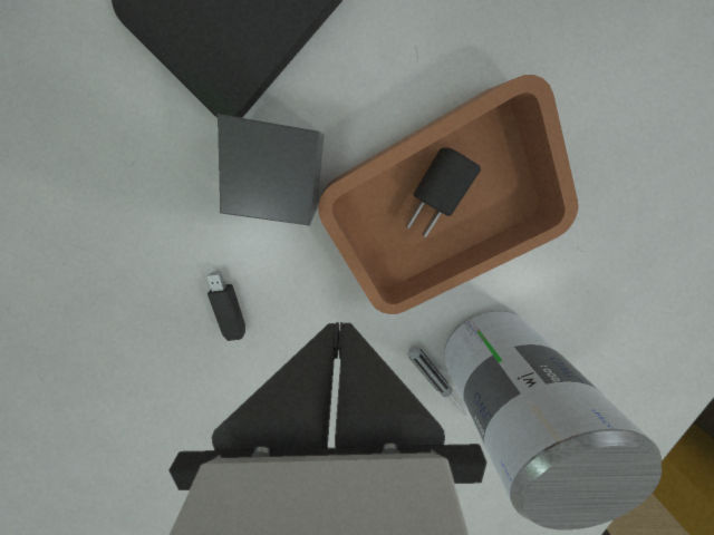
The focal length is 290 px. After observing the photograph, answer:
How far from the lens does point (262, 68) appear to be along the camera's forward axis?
15.1 cm

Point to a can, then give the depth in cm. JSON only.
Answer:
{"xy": [548, 426], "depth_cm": 13.8}

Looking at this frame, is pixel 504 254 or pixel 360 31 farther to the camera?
pixel 504 254

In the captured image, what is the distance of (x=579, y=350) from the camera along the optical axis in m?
0.25

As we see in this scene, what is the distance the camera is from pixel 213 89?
0.504 ft

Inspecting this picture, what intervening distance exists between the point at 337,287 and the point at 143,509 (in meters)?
0.33

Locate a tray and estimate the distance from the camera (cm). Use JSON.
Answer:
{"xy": [485, 220], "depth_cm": 19.4}

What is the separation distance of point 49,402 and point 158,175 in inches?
8.98

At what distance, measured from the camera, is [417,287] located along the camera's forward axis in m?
0.19

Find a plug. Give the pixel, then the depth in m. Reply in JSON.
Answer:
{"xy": [444, 185], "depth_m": 0.163}

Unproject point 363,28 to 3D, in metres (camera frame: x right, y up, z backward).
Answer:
(0.003, 0.128, -0.153)

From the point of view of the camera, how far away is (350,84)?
0.16 m

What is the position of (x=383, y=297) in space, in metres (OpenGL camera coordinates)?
(0.018, -0.020, -0.192)

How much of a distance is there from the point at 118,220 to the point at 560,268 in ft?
1.02

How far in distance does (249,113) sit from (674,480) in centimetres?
146.7

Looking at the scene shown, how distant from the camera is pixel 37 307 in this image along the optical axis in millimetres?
207

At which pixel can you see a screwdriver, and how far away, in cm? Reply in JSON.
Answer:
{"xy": [432, 373], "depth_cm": 23.5}

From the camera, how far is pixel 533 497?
139 mm

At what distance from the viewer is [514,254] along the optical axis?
178 millimetres

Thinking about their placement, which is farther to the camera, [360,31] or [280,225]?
[280,225]

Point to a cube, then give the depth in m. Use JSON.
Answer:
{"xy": [268, 169], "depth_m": 0.136}

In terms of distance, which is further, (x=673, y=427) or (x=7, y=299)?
(x=673, y=427)
